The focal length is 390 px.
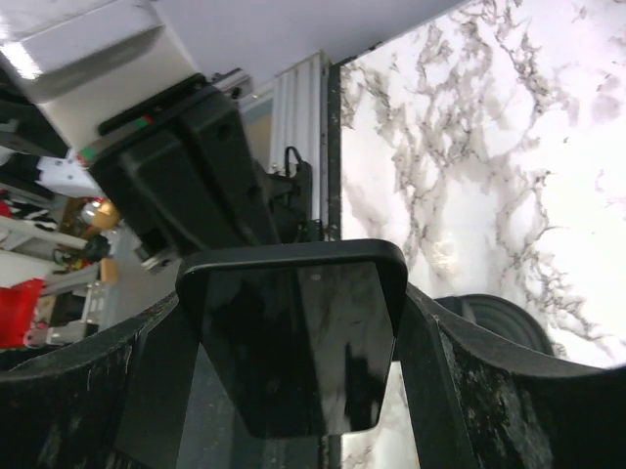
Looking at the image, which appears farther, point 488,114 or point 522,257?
point 488,114

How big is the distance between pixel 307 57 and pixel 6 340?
3.079 ft

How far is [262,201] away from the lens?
0.180 m

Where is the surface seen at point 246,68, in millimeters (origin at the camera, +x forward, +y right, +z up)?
(627, -113, 275)

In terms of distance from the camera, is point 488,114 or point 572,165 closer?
point 572,165

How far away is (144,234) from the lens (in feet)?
0.640

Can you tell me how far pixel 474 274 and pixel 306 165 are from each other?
10.47 inches

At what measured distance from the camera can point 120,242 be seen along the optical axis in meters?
0.774

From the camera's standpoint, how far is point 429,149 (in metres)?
0.424

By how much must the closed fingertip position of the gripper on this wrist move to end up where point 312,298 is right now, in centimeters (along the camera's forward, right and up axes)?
(-2.1, 0.5, -0.1)

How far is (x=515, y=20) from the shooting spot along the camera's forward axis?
1.346ft

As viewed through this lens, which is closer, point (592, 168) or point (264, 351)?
point (264, 351)

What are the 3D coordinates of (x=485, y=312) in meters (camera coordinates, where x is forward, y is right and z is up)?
(0.330, 0.147, -0.065)

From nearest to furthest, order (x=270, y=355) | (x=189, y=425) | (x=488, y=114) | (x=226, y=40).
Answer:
(x=270, y=355), (x=488, y=114), (x=189, y=425), (x=226, y=40)

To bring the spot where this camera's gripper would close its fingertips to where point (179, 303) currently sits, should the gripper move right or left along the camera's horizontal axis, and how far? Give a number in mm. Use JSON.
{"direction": "left", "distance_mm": 36}

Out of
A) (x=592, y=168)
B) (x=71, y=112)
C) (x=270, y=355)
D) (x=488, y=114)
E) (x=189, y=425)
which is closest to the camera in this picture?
(x=71, y=112)

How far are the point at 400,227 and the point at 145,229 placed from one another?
0.290 meters

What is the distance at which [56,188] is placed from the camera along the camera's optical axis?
432 millimetres

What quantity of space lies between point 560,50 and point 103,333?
17.82 inches

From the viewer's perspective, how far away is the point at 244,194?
0.172m

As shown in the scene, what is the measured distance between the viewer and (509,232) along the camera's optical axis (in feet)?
1.142

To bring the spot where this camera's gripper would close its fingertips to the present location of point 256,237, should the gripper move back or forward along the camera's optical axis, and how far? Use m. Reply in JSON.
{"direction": "forward", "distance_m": 0.035}

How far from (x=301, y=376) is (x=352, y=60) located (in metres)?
0.507

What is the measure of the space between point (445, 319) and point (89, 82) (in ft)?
0.437

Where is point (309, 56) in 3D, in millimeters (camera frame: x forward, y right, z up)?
(599, -9, 283)

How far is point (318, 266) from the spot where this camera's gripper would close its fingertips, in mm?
37

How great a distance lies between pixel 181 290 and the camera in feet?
0.388
